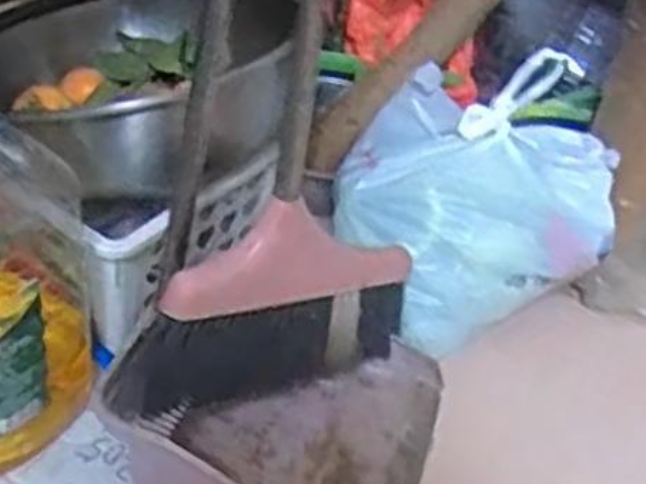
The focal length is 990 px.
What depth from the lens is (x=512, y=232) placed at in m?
0.869

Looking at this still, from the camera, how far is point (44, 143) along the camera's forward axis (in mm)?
725

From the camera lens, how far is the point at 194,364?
2.392 ft

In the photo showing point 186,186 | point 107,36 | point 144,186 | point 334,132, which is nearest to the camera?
point 186,186

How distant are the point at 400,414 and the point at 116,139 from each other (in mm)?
338

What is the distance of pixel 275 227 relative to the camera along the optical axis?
2.310 feet

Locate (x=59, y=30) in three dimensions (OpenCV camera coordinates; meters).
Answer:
(-0.241, -0.193, 0.898)

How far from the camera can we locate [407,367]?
2.960 feet

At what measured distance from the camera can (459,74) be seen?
1.115 m

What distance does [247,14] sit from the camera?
728mm

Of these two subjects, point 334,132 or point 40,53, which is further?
point 334,132

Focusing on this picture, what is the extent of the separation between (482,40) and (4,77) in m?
0.526

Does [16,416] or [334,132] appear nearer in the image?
[16,416]

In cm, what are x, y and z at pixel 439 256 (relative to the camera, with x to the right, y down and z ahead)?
(10.4, 1.3, 88.5)

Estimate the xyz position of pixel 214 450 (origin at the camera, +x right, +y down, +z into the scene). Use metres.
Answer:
(-0.091, 0.174, 0.821)

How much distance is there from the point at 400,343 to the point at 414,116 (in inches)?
8.58

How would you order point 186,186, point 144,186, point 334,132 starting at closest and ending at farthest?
point 186,186
point 144,186
point 334,132

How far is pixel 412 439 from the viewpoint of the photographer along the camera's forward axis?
0.849 metres

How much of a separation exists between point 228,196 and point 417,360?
0.226 metres

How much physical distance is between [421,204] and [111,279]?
27.6cm

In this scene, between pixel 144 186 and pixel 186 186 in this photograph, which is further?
pixel 144 186

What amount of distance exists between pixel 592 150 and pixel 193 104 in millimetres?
395

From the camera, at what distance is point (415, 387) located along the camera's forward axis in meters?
0.893
